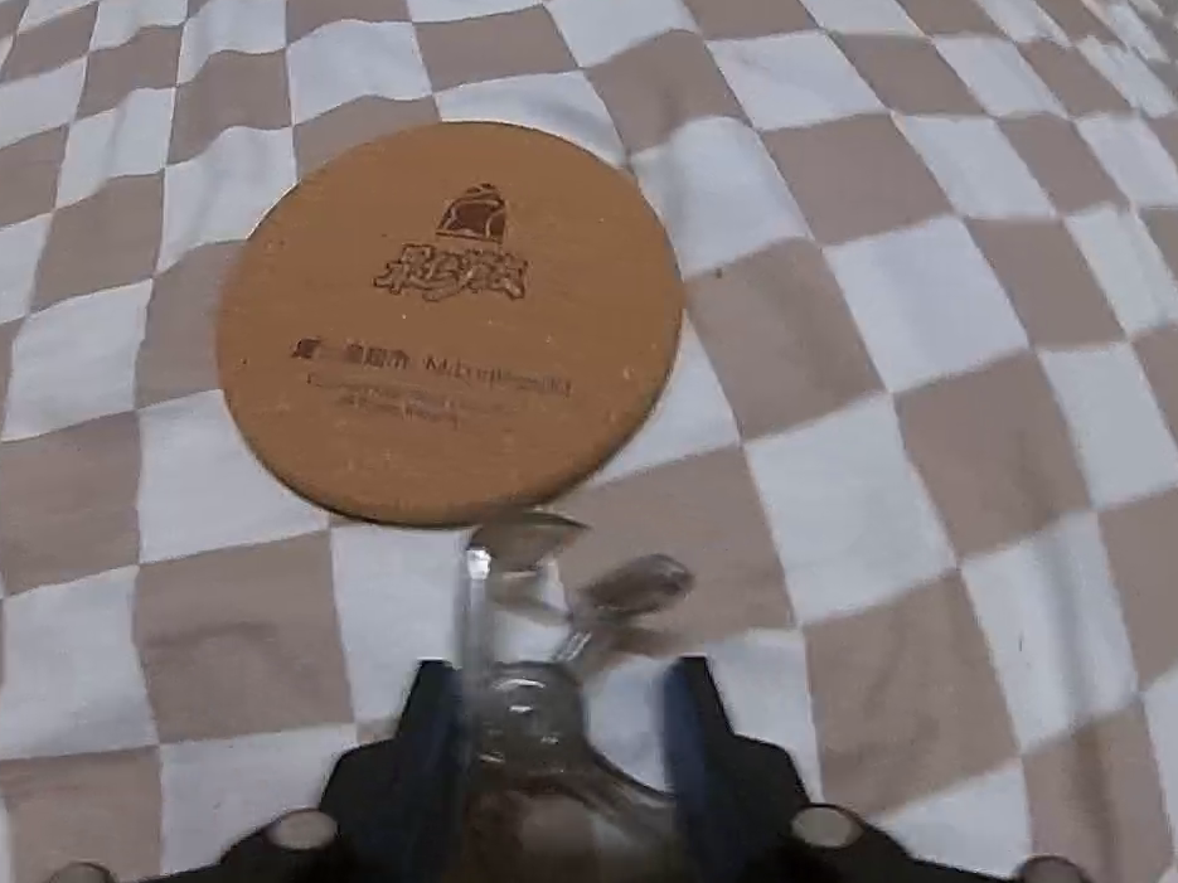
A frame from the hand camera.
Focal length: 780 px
(1) What depth does the camera see the round cork coaster at? Give it in inches. Roughly is fine.
Solution: The camera is 6 in from the round cork coaster.
(2) Find the depth of the checkered bedsheet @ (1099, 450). Give it in inches. Roughly is fine.
Solution: Maybe 5 in.
(3) Can I get the width of the round cork coaster? Give it in inches. Roughly is fine.
Solution: I'd estimate 4 in.
